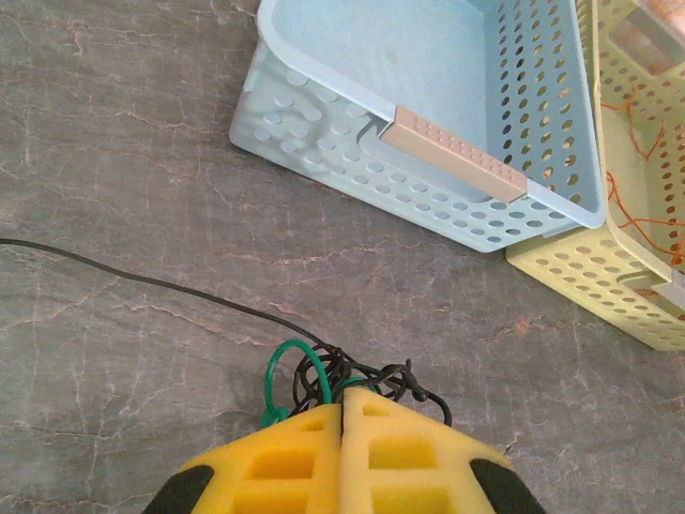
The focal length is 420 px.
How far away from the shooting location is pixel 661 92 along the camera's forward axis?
1.448 feet

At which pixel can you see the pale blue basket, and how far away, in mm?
[353, 171], 226 mm

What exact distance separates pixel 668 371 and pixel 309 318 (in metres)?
0.346

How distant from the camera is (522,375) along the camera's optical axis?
283 mm

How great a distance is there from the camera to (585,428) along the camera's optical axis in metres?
0.295

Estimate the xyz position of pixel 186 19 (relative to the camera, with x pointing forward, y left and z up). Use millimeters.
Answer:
(246, 89, 140)

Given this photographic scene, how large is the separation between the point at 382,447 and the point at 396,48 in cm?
32.6

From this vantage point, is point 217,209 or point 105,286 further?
point 217,209

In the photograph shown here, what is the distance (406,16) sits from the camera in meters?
0.347

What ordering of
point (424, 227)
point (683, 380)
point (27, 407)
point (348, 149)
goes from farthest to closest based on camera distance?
point (683, 380), point (424, 227), point (348, 149), point (27, 407)

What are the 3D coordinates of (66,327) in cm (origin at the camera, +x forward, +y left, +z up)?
(17.0, 11.0, -2.8)

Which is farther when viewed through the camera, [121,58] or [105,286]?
[121,58]

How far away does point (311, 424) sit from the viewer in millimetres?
74

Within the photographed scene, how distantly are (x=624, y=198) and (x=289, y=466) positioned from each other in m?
0.471

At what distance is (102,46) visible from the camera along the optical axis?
21.6 cm

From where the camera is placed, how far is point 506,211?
0.766 feet

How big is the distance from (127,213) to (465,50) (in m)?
0.320

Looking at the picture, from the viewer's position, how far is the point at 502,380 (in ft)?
0.893
